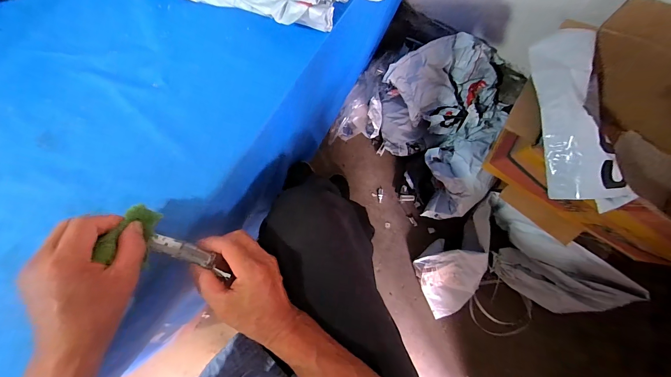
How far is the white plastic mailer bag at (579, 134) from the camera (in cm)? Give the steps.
Endpoints: (554, 32), (601, 213)
Real size ~ 31.9 cm
Size in the image = sqrt((601 - 554)**2 + (213 - 32)**2) = 187 px
Focal length ~ 300 px
Distance from the camera = focal length * real size / size in the image = 300 * 31.9 / 187 = 51.2 cm
